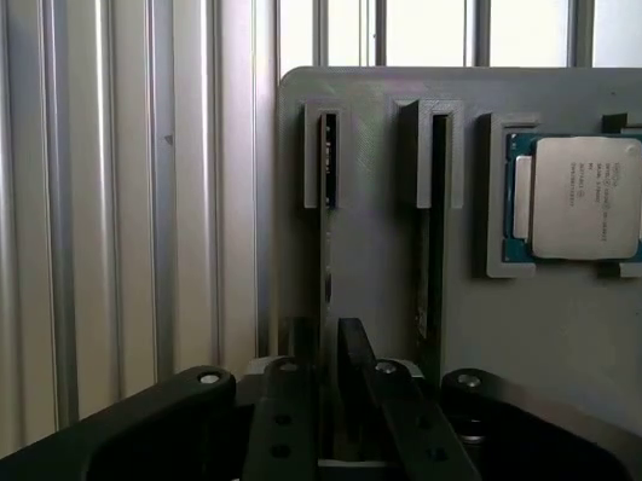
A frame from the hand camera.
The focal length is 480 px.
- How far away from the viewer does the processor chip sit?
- 16 centimeters
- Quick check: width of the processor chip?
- 4 centimeters
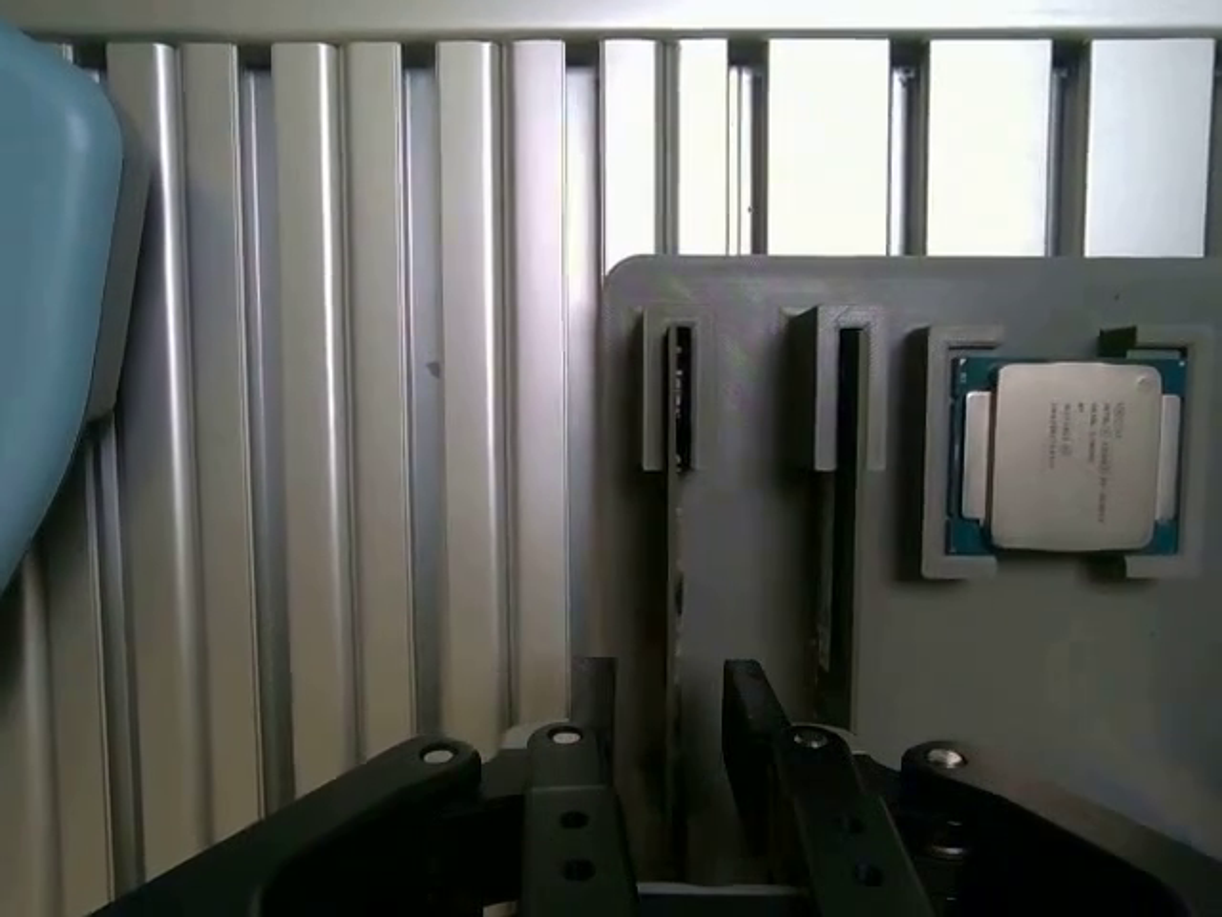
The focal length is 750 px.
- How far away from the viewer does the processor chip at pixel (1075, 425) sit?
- 17 centimeters
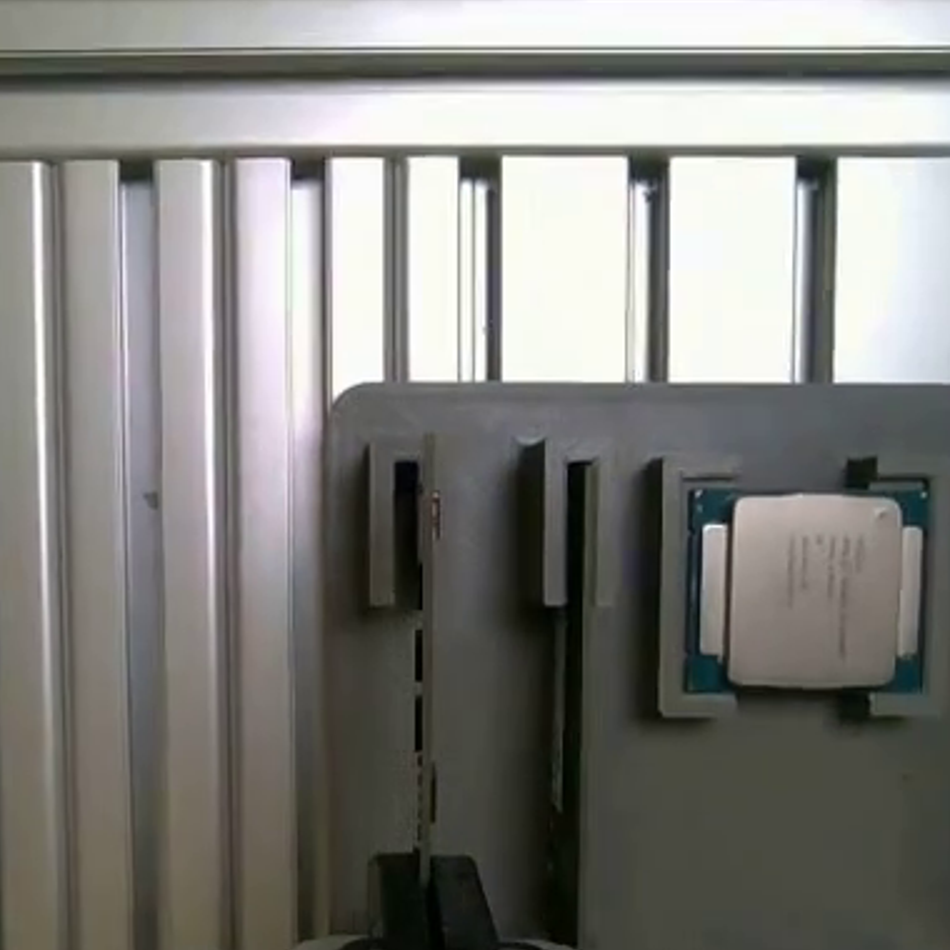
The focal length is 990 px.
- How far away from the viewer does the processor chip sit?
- 21 centimeters
